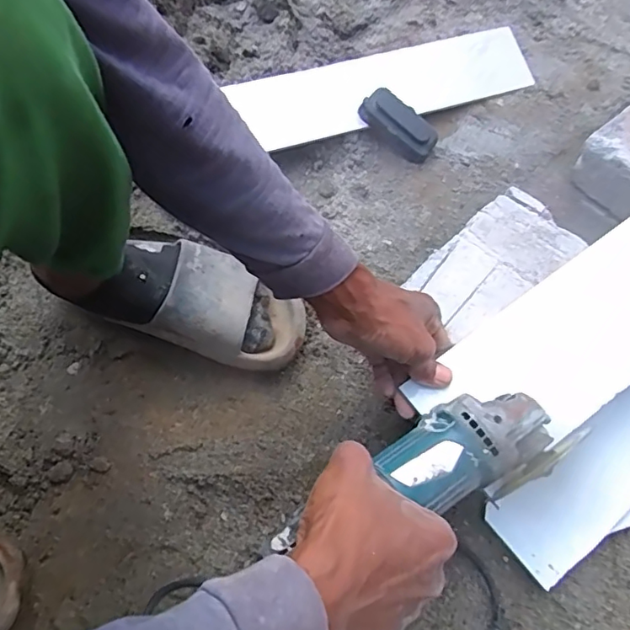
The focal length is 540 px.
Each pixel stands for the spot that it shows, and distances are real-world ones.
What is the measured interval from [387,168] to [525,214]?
0.665 feet

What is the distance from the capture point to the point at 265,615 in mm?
262

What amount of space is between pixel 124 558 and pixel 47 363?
0.776 feet

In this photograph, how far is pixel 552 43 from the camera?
2.763 ft

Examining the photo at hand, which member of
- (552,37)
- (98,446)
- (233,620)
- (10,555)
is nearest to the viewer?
(233,620)

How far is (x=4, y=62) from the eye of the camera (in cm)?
19.1

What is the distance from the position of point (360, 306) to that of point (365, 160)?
35.3 cm

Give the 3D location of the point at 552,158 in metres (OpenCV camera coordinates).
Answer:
(0.323, -0.212, 0.734)

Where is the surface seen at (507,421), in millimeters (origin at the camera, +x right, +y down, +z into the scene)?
(148, 82, 416)

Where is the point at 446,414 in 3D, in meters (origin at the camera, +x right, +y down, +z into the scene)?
(0.101, 0.077, 0.416)

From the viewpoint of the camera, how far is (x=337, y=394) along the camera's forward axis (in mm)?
594

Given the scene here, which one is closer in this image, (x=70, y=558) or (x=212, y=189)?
(x=212, y=189)

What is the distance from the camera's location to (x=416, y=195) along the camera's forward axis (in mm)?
712

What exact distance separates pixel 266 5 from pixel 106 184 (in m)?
0.597

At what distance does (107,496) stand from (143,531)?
0.177 feet

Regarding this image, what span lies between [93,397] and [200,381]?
0.119 meters

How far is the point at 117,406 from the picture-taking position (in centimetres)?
59.6

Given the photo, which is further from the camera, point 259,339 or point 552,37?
point 552,37

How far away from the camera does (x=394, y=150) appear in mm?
733

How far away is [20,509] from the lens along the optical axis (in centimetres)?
55.1

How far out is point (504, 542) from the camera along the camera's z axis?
50.6cm

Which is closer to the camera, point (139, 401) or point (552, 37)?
point (139, 401)

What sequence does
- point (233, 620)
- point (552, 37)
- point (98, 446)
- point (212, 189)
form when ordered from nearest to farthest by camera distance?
point (233, 620) < point (212, 189) < point (98, 446) < point (552, 37)
